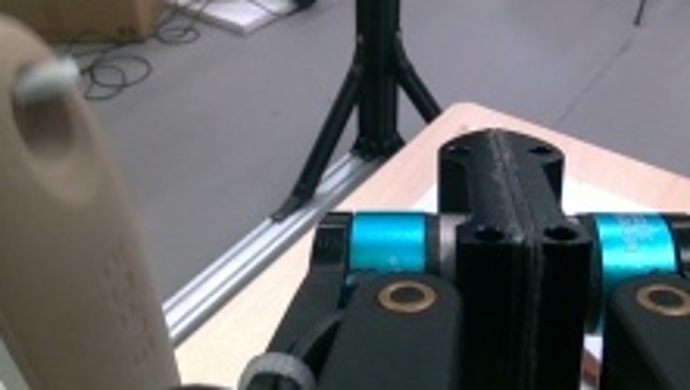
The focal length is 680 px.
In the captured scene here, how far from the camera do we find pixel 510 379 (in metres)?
0.085

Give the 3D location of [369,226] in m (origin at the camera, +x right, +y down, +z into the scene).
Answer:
(0.003, 0.004, 0.088)

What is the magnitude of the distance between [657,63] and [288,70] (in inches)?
48.85

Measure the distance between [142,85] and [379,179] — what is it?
1557 millimetres

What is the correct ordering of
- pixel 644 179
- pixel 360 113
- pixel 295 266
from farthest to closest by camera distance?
1. pixel 360 113
2. pixel 644 179
3. pixel 295 266

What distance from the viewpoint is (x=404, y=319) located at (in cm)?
6.7

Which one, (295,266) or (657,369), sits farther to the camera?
(295,266)

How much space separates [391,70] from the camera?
164.2cm

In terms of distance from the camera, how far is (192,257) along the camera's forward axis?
155.8cm

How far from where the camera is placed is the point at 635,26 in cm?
241.1

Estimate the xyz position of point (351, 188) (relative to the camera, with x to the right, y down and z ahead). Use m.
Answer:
(0.021, -0.017, 1.716)

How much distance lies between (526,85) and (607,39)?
1.585 feet

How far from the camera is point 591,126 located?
1909mm

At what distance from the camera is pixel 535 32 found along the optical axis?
2.379 metres

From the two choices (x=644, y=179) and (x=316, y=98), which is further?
(x=316, y=98)

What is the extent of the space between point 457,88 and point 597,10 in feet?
2.800

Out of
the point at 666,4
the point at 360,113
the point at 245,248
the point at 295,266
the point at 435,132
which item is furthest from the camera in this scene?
the point at 666,4

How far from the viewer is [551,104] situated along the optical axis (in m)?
2.005

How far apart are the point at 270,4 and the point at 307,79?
0.508m

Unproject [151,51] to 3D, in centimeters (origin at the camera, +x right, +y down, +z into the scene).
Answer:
(-62.7, -47.5, 229.4)

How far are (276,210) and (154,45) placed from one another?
3.212 ft

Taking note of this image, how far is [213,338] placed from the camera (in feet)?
1.941
